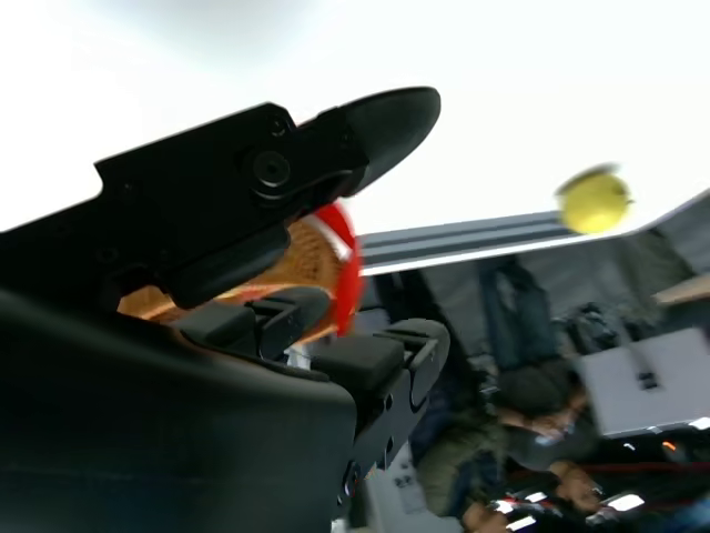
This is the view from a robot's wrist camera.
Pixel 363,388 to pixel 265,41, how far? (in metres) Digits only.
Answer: 0.19
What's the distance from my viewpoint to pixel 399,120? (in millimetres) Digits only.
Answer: 94
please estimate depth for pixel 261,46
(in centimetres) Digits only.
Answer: 22
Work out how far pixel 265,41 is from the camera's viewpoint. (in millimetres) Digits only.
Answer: 219
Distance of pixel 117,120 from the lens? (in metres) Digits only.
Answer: 0.24
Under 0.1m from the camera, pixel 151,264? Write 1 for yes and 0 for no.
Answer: 1
